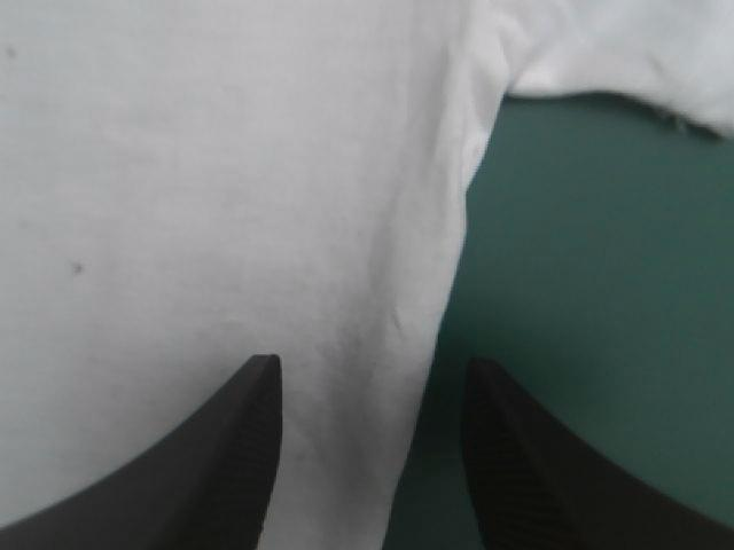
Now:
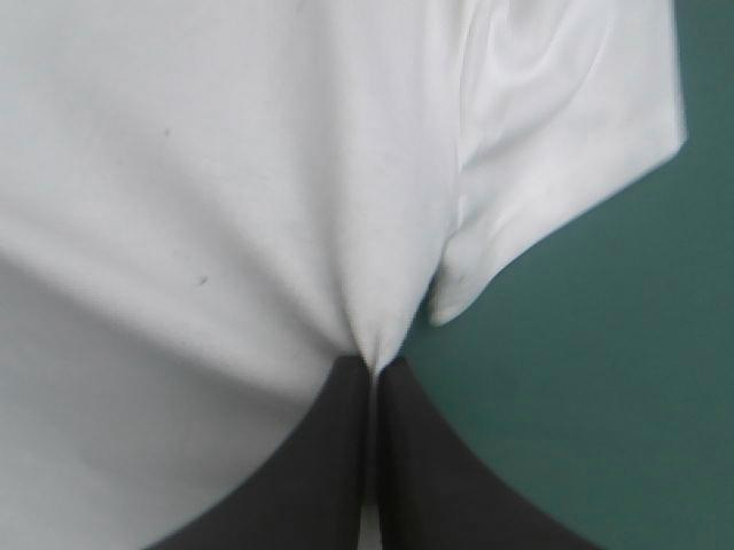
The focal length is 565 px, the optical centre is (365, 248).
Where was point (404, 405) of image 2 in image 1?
on the gripper
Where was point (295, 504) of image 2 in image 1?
on the gripper
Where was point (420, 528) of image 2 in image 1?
on the gripper
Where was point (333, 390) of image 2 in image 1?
on the gripper
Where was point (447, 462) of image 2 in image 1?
on the gripper
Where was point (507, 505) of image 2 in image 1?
on the gripper
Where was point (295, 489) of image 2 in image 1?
on the gripper
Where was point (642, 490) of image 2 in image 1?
out of view
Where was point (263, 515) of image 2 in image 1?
on the gripper
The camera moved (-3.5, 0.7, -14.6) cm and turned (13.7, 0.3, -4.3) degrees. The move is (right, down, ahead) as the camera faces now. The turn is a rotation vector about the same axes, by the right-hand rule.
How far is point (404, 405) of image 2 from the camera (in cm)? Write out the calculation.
Same point in image 1: it moves with the camera, so can't triangulate
Depth ≈ 9.6 cm
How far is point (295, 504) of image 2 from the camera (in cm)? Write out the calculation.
Same point in image 1: it moves with the camera, so can't triangulate
Depth ≈ 6.8 cm
